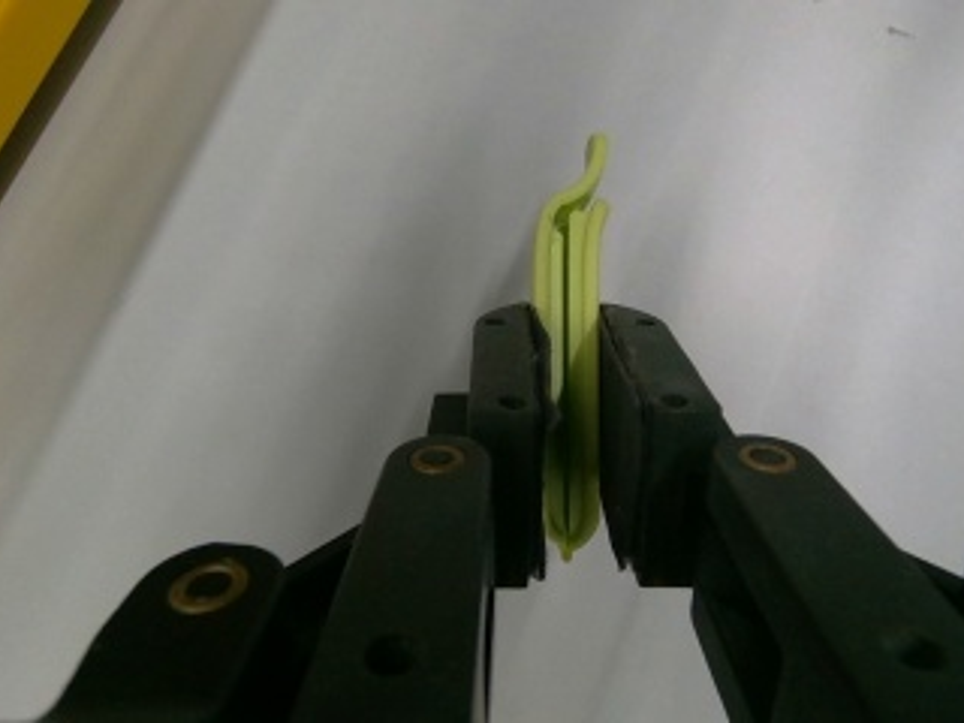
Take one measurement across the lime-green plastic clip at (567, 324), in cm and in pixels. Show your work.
Physical size ≈ 5.2 cm
Edges: (562, 555), (570, 188)
Size in the image = √((570 − 562)² + (555 − 188)²) = 367 px
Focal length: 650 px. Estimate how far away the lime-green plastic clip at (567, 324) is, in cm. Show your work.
Distance from the camera = focal length × physical size ÷ size in the image = 650 × 5.2 ÷ 367 = 9.2 cm
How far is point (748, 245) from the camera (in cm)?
13.7
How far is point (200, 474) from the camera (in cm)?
13.9
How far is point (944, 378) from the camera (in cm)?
12.8
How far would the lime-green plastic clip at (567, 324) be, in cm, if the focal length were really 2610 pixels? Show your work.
Distance from the camera = focal length × physical size ÷ size in the image = 2610 × 5.2 ÷ 367 = 37.0 cm
